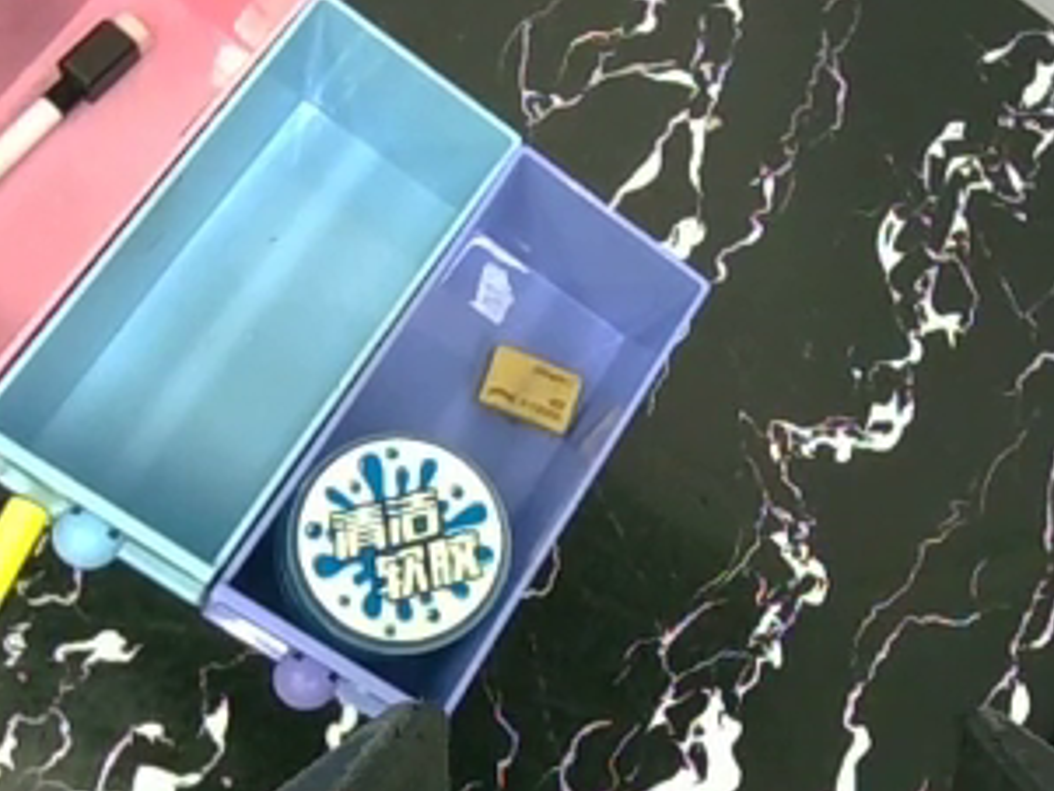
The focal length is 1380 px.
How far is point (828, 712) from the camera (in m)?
0.52
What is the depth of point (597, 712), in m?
0.48
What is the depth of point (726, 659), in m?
0.51
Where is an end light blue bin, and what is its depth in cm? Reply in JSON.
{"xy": [155, 411], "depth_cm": 44.0}
